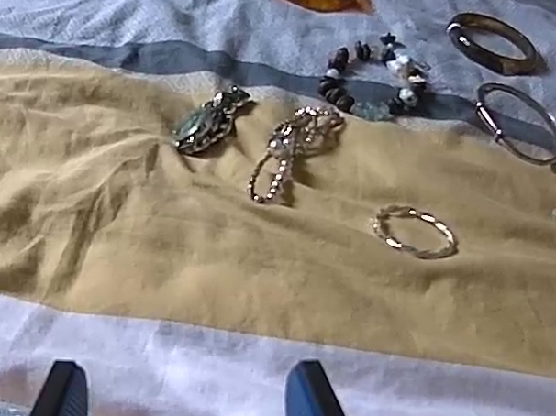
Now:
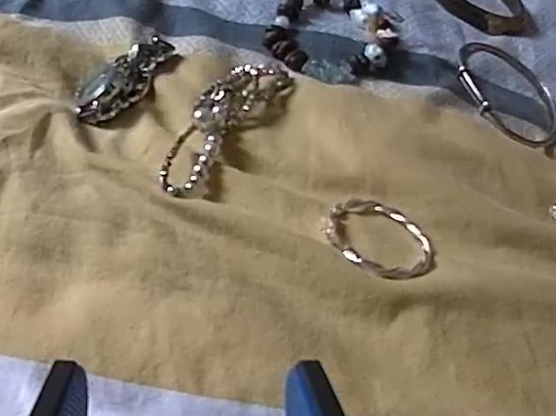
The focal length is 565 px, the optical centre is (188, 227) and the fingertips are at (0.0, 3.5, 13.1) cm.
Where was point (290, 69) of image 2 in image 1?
[340, 110]
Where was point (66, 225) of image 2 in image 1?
[179, 225]
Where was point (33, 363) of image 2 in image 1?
[159, 321]
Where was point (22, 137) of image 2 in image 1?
[138, 162]
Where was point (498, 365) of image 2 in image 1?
[509, 323]
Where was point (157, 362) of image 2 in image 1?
[253, 316]
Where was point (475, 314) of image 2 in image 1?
[489, 285]
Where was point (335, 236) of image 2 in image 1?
[380, 230]
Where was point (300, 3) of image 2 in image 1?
[346, 57]
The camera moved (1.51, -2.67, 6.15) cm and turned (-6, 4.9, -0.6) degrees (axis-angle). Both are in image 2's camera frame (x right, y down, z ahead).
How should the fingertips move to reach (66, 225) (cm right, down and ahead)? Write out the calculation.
In image 1: (179, 225)
Lens distortion: small
Without the rotation = (179, 225) rotated by (6, -4.9, 0.6) degrees = (131, 165)
Parallax in x = 131 - 66 = 65 px
Pixels from centre = 131 - 188 = -57 px
Depth = (focal length * move right - pixels from centre * move ahead) / parallax = (565 * 1.51 - (-57) * 6.15) / 65 = (853.15 - (-350.55)) / 65 = 1203.7 / 65 = 18.5 cm
Right of the camera = (x - centre x) * depth / focal length = (66 - 188) * 18.5 / 565 = -4.0 cm
Down from the camera = (y - centre y) * depth / focal length = (225 - 227) * 18.5 / 565 = -0.1 cm
Offset = (right, down, depth) - fingertips = (-4.0, -0.1, 18.5) - (0.0, 3.5, 13.1) = (-4.0, -3.6, 5.4) cm
Would the fingertips close on that exact spot? no
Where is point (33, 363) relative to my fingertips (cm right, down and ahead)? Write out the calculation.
In image 1: (159, 321)
Lens distortion: small
Without the rotation = (159, 321) rotated by (6, -4.9, 0.6) degrees = (110, 261)
Parallax in y = 261 - 363 = -102 px
Pixels from centre = 261 - 227 = 34 px
Depth = (focal length * move down - pixels from centre * move ahead) / parallax = (565 * (-2.67) - 34 * 6.15) / (-102) = (-1508.55 - 209.1) / (-102) = -1717.65 / (-102) = 16.8 cm
Right of the camera ≈ -4.8 cm
Down from the camera ≈ 4.3 cm
Offset = (right, down, depth) - fingertips = (-4.8, 4.3, 16.8) - (0.0, 3.5, 13.1) = (-4.8, 0.8, 3.7) cm
Would the fingertips close on that exact spot? no
